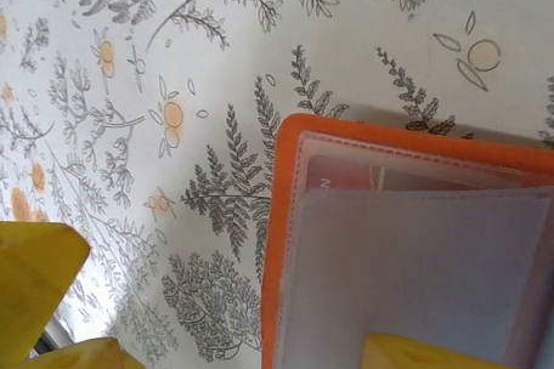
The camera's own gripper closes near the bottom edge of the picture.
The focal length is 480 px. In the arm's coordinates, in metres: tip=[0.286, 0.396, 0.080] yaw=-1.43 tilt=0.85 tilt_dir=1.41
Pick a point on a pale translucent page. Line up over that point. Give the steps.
Pale translucent page: at (403, 289)
Going straight down, the gripper lands at: (314, 318)
Offset right in the picture: about 0.014 m
Offset up in the picture: about 0.008 m
Picture right, in the arm's axes = (cos(yaw), sin(yaw)) = (cos(-1.43), sin(-1.43)) = (0.140, -0.990)
Picture up, in the arm's axes = (-sin(yaw), cos(yaw)) = (0.990, 0.140)
Move = offset right * picture right + offset up * picture up = 0.014 * (0.140, -0.990) + 0.008 * (0.990, 0.140) = (0.010, -0.013) m
New position = tip + move = (0.286, 0.396) + (0.010, -0.013) = (0.296, 0.383) m
Distance to move = sqrt(0.010^2 + (-0.013)^2) = 0.016 m
Lined up to begin with (within 0.02 m)? 0.016 < 0.02, so yes
